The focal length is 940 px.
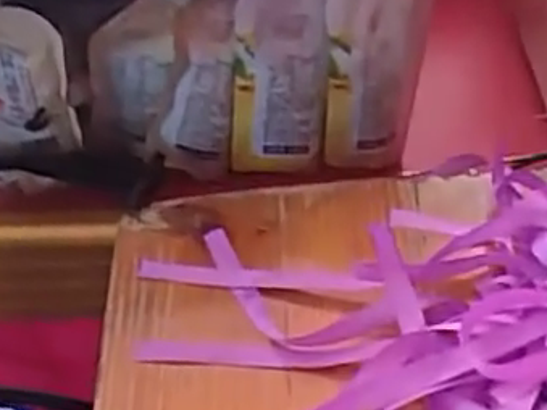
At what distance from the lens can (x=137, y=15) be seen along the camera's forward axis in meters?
0.475

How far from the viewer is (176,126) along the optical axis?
20.53 inches

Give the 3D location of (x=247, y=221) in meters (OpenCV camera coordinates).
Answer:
(-0.012, 0.008, 0.450)

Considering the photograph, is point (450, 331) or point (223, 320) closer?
point (450, 331)

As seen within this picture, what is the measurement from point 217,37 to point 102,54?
0.067 meters

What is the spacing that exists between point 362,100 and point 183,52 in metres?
0.100

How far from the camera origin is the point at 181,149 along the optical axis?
530 mm

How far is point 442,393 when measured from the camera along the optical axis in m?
0.337

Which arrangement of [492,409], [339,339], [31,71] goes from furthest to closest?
[31,71], [339,339], [492,409]

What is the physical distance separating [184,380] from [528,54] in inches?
14.17

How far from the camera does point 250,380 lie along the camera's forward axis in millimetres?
382

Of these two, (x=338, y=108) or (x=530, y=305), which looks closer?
(x=530, y=305)

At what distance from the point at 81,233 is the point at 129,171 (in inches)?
1.88

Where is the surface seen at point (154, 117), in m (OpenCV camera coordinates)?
(-0.067, -0.049, 0.529)

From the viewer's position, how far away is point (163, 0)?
470 millimetres

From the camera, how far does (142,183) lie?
52.2 centimetres

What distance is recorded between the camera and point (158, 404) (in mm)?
381

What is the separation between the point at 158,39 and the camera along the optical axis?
1.609ft

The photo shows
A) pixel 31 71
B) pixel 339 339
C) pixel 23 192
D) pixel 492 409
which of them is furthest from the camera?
pixel 23 192

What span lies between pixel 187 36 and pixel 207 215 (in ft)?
0.315

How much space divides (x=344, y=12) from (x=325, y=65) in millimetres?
37

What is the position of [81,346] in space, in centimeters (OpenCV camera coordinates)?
(-11.0, 8.1, 54.1)

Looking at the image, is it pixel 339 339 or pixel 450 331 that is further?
pixel 339 339
